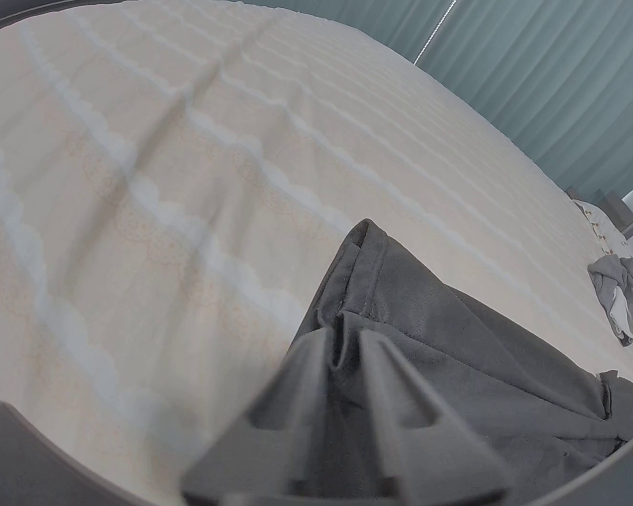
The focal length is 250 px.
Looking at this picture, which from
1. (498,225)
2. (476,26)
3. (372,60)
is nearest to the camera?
(498,225)

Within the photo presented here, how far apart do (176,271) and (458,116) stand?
764 mm

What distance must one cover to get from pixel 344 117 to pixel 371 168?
0.090m

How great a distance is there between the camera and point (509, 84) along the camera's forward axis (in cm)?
92.2

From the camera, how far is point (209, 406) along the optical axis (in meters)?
0.094

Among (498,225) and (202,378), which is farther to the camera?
(498,225)

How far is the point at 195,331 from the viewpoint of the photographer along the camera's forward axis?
0.107m

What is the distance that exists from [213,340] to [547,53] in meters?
1.749

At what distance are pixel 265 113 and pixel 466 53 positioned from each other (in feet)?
4.897

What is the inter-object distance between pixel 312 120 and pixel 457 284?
0.213 m

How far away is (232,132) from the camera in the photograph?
17.7 cm

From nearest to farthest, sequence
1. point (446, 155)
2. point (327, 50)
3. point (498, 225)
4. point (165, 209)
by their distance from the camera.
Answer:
point (165, 209) < point (498, 225) < point (446, 155) < point (327, 50)

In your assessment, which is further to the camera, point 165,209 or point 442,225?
point 442,225

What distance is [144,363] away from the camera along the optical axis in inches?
3.57

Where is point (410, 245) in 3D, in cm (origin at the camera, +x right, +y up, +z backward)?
(7.6, 0.4, -19.4)

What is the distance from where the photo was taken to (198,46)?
0.780 ft

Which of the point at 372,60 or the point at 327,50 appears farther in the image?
the point at 372,60

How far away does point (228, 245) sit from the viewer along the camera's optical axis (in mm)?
133

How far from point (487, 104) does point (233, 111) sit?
1.560 m

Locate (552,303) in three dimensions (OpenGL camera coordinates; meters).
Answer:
(0.307, -0.082, -0.243)

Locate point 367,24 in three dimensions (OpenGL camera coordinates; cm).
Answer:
(28.7, 136.9, -107.7)

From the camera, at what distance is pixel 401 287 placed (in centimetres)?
15.4

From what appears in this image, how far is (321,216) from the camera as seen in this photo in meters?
0.174
